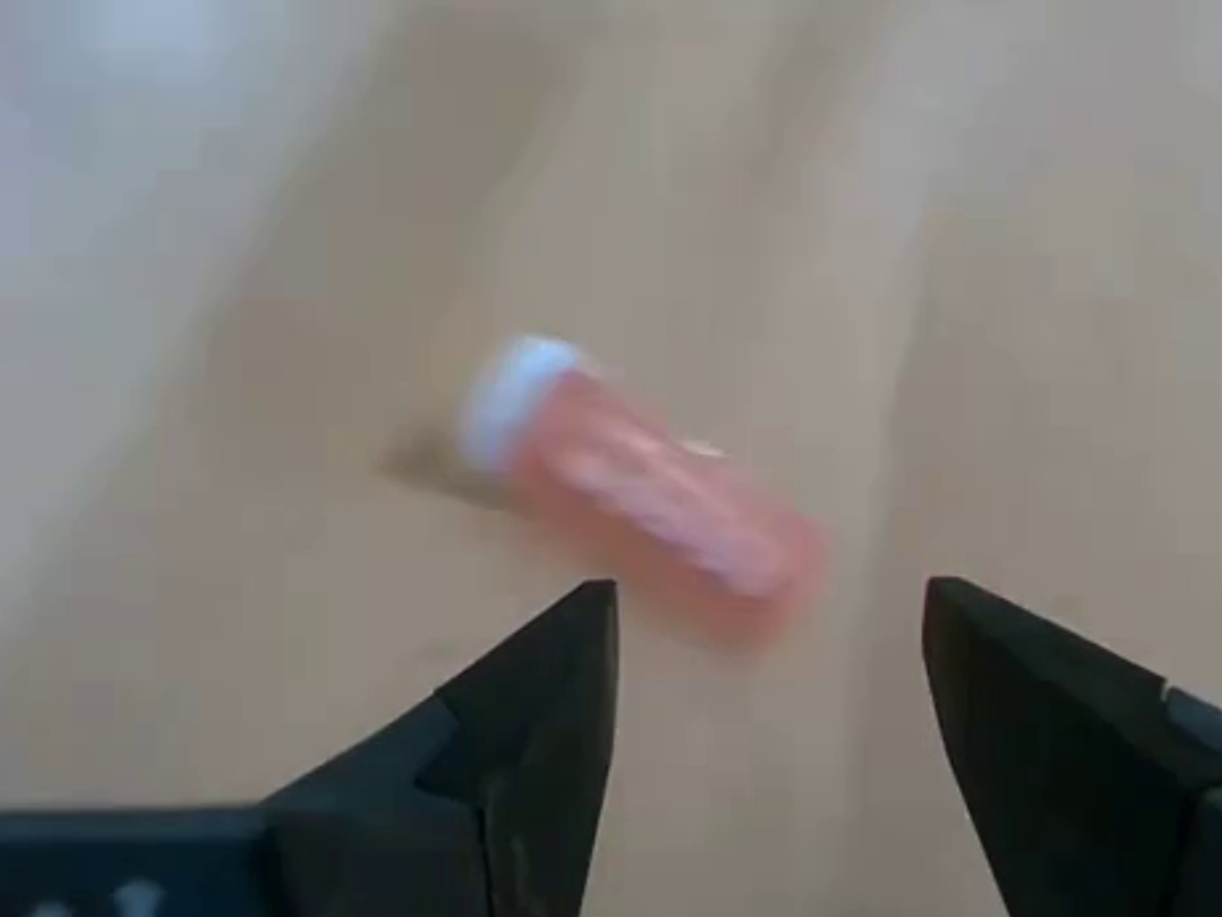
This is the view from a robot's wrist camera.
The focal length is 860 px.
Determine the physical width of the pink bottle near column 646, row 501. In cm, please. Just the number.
2.8
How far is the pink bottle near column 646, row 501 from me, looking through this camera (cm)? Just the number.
17.0
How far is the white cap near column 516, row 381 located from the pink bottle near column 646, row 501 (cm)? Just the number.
3.6
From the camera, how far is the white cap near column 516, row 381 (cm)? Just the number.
17.3
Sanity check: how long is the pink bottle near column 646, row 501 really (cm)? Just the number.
7.8
